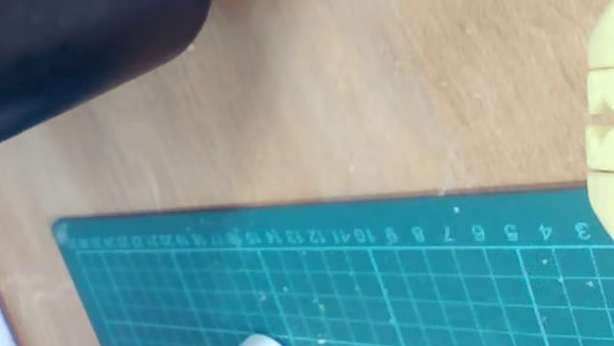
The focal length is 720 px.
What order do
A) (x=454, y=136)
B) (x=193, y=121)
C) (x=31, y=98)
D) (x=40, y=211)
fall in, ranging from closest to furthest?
(x=31, y=98), (x=454, y=136), (x=193, y=121), (x=40, y=211)

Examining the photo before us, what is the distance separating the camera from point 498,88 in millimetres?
316

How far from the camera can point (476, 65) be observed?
12.45 inches

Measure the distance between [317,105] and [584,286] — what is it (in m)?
0.140

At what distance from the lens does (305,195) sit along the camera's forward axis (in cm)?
39.5

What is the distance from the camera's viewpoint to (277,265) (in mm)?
424

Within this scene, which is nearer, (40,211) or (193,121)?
(193,121)

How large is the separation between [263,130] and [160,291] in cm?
16.7

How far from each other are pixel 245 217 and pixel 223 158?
0.120 feet

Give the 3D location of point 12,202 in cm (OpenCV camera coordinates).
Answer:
(-23.7, 2.5, 55.9)

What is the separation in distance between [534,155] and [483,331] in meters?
0.097

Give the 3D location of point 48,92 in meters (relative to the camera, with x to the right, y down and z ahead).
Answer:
(-0.095, -0.029, 0.256)

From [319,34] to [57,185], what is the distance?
10.43 inches

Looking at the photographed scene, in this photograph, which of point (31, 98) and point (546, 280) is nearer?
point (31, 98)

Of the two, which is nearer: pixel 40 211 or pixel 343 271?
pixel 343 271

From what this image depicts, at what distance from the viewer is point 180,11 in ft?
1.001

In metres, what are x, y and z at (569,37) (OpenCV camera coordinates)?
(0.099, -0.052, 0.294)

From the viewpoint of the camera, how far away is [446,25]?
316 millimetres

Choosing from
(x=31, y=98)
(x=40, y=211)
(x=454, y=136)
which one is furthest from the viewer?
(x=40, y=211)

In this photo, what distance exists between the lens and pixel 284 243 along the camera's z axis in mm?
415

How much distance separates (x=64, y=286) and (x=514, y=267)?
1.189 feet

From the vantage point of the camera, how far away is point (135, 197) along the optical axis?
0.473 metres

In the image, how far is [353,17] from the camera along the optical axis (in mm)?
336
